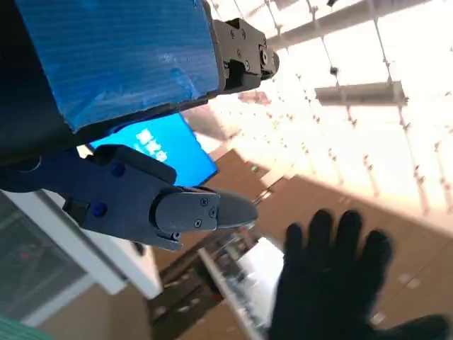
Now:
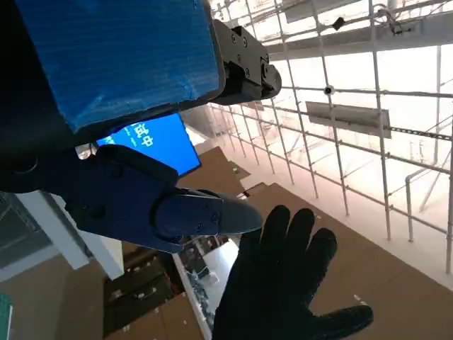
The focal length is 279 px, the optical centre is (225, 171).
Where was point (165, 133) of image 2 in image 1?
[177, 145]
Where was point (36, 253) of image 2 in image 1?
[74, 284]
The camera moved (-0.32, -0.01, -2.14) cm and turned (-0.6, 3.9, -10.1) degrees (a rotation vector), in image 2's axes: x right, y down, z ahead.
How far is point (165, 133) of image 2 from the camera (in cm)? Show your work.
Same point in image 1: (177, 145)
Lens distortion: small
With the camera's turn undone = (177, 145) rotated by (0.6, -3.9, 10.1) degrees = (163, 132)
Disparity in x = 163 - 165 = -2 px, too small to triangulate
Depth by eye ≈ 117.9 cm
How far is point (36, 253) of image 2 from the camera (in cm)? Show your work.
Same point in image 1: (74, 284)
Lens distortion: small
With the camera's turn undone = (74, 284) rotated by (0.6, -3.9, 10.1) degrees = (31, 254)
Disparity in x = 31 - 36 = -5 px, too small to triangulate
Depth by eye ≈ 117.2 cm
